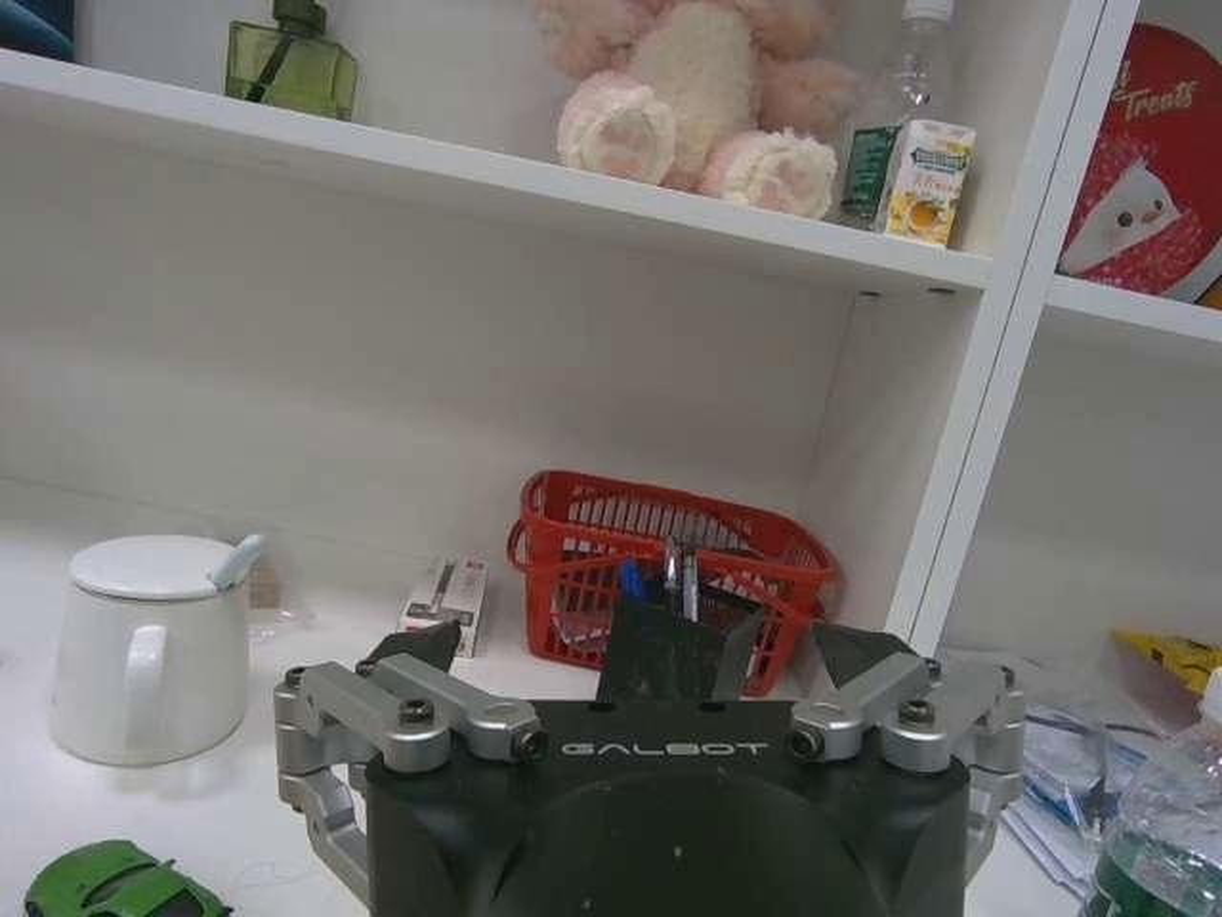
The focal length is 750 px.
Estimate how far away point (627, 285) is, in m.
0.649
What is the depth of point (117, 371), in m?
0.667
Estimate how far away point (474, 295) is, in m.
0.651
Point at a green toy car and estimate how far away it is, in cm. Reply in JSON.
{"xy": [100, 879], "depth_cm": 27.8}
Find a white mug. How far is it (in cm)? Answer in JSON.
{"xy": [155, 644], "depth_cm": 34.0}
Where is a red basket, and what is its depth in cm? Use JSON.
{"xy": [566, 602], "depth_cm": 53.9}
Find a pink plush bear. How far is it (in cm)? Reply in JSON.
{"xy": [707, 96], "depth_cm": 50.3}
